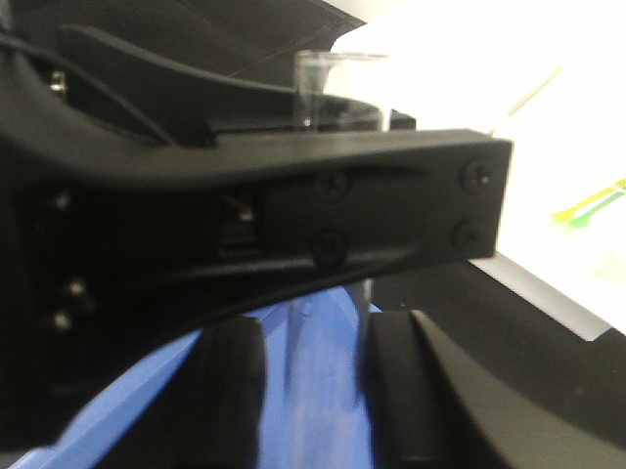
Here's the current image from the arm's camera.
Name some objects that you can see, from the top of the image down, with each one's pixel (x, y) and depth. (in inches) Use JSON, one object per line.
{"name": "yellow plastic stick", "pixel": [565, 216], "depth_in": 17.4}
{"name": "green plastic stick", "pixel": [583, 220], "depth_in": 16.8}
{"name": "blue plastic object", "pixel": [314, 415], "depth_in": 4.3}

